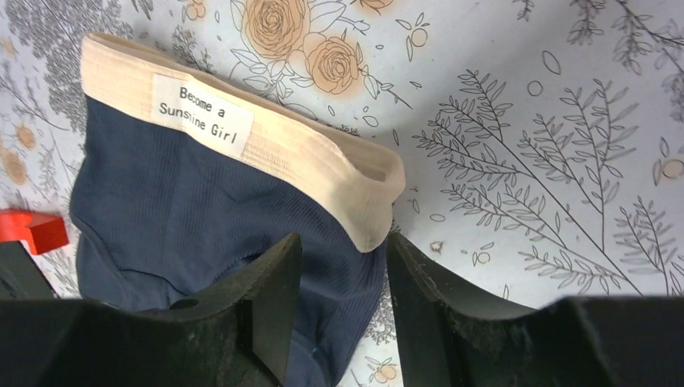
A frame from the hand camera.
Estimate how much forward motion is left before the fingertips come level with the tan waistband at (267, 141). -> 6.4 cm ahead.
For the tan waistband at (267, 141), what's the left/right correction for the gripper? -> Roughly 4.2 cm left.
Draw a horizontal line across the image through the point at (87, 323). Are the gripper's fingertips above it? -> Yes.
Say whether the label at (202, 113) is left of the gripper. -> Yes.
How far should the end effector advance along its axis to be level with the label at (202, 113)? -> Around 8.3 cm forward.
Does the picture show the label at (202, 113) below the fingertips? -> No.
